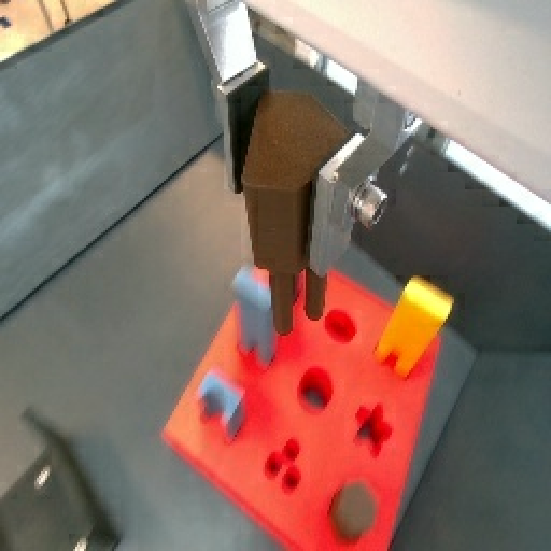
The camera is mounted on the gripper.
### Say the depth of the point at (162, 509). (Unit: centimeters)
36.2 cm

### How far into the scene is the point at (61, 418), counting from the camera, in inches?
15.8 in

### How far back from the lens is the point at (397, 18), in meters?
0.065 m

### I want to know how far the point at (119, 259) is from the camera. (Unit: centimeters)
50.0 cm

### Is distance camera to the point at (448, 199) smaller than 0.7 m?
Yes

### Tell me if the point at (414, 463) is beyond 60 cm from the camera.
No

